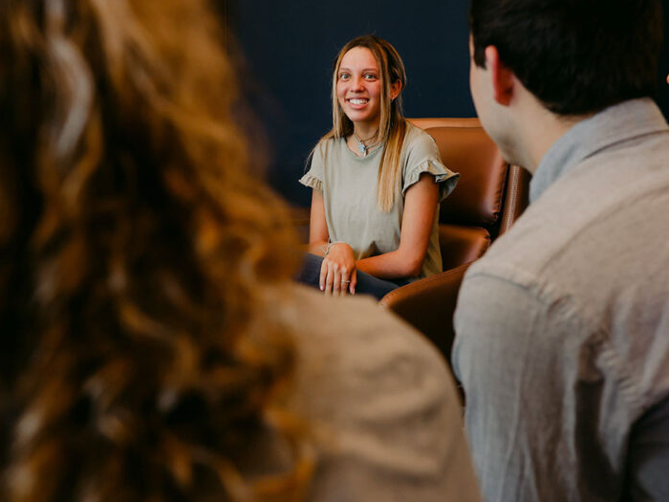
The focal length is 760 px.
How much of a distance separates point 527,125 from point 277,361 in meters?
0.82

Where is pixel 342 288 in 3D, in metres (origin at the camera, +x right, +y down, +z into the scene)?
(0.03, 0.13, 2.56)

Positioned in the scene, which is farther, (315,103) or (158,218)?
(315,103)

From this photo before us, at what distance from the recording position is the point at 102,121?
0.41m

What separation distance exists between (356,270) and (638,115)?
1681 mm

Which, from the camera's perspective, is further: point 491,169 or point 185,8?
point 491,169

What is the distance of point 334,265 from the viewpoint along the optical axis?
8.44 ft

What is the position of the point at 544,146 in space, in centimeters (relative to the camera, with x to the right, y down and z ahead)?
(31, -16, 112)

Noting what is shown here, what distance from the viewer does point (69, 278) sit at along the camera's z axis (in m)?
0.39

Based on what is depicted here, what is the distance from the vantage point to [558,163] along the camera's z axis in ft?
3.38

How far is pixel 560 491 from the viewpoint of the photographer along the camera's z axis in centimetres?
88

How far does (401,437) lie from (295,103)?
143 inches

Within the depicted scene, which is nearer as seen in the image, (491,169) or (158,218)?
(158,218)

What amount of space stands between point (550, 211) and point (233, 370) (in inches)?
22.0

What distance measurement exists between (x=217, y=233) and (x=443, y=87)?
384cm

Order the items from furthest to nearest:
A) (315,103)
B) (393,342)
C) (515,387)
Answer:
1. (315,103)
2. (515,387)
3. (393,342)

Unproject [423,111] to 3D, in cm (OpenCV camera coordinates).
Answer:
(49, -76, 414)

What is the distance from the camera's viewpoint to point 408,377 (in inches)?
19.2

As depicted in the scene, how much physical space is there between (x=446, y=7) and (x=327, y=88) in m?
0.78

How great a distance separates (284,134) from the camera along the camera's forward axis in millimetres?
3968

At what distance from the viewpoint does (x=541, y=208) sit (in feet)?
2.94

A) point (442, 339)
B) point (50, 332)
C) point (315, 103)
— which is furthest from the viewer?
point (315, 103)

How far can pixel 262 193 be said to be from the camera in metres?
0.49
